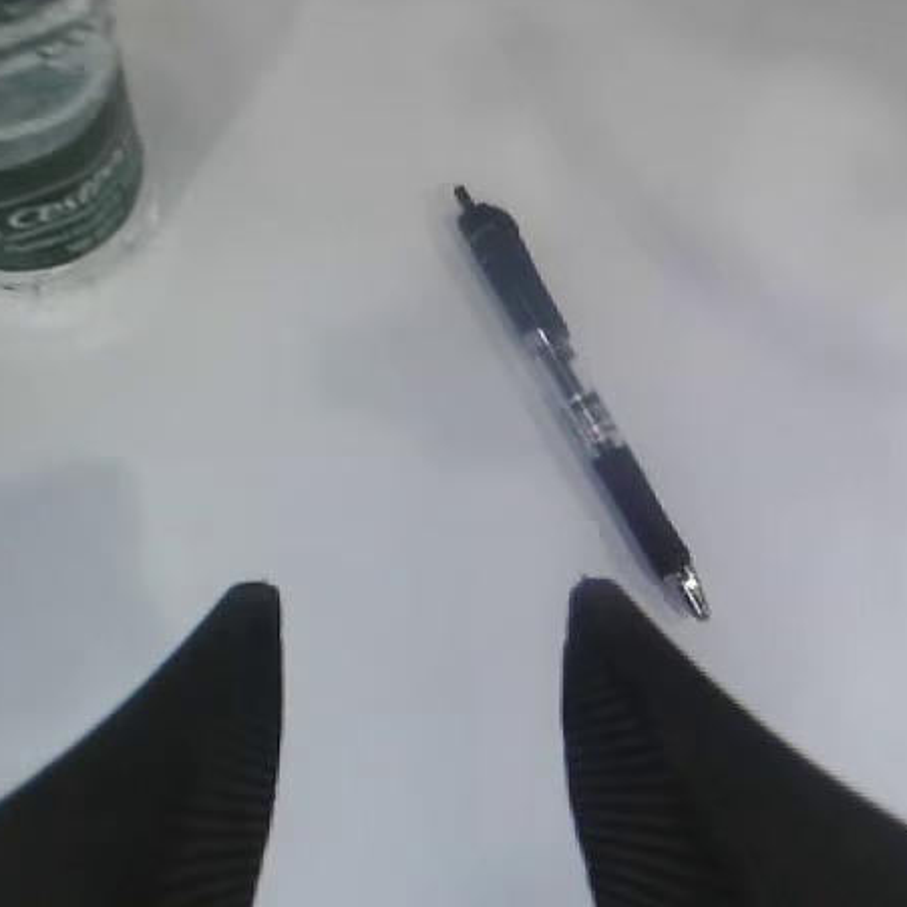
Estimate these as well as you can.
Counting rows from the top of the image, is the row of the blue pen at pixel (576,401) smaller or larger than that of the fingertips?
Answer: Smaller
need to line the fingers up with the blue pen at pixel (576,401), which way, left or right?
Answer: Right
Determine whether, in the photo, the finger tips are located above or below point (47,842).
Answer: Above
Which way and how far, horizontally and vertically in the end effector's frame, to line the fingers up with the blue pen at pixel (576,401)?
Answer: 0.046 m right, then 0.033 m down
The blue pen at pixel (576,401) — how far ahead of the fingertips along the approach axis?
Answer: 0.169 m
